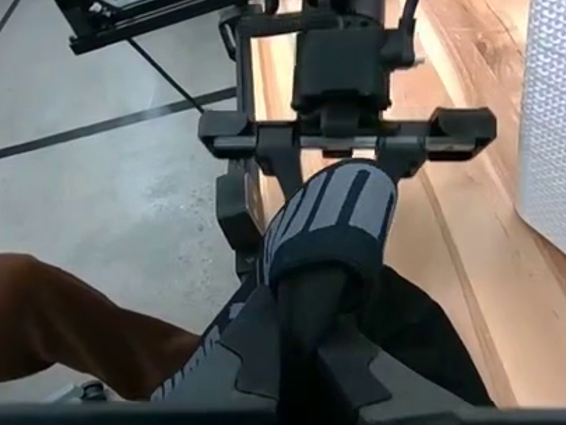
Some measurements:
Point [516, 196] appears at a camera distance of 13.0in.
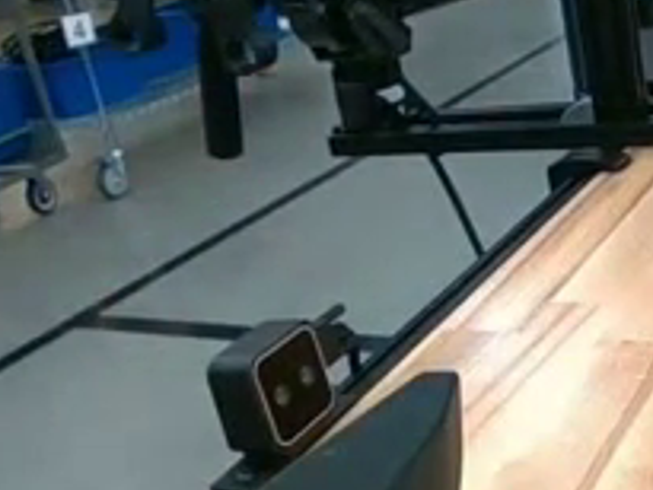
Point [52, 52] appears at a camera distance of 158.3in.
